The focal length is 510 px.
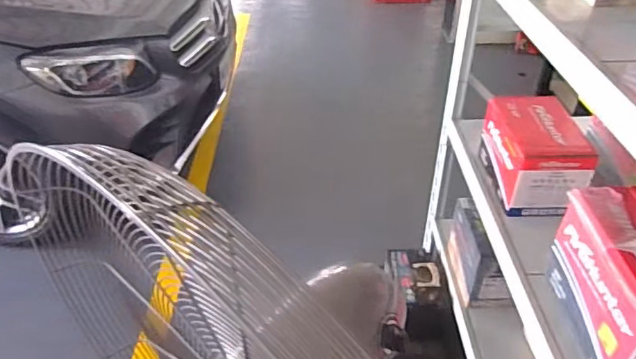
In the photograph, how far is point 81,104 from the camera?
1.95 m

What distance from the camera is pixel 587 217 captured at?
0.94 metres

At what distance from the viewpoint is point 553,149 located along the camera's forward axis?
1.17 meters

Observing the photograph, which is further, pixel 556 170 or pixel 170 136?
pixel 170 136

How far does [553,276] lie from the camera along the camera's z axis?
3.592 feet

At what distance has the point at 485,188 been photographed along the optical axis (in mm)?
1377

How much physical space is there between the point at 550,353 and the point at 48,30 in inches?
101.01

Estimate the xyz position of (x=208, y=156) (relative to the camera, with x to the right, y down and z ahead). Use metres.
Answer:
(-0.593, -0.126, 2.752)

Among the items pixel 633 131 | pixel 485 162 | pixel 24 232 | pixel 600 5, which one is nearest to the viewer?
pixel 633 131

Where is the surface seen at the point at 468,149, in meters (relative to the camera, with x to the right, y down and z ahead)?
(0.459, -0.092, 1.551)

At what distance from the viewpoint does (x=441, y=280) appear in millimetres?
1819

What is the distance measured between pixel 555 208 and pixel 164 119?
1.50m

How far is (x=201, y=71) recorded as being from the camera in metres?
2.23

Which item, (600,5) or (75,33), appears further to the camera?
(75,33)

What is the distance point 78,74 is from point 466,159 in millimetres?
1414

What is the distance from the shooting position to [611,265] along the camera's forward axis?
86.7 cm

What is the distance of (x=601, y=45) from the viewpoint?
0.98 meters

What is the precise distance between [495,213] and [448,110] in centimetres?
49.3

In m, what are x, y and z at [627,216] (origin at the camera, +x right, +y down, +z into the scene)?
(0.557, 0.067, 0.914)

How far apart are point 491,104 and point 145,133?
1.34m

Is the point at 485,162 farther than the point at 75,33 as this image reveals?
No

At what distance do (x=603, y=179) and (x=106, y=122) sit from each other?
1.76 m

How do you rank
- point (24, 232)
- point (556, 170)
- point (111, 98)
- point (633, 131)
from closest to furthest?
point (633, 131) → point (556, 170) → point (111, 98) → point (24, 232)
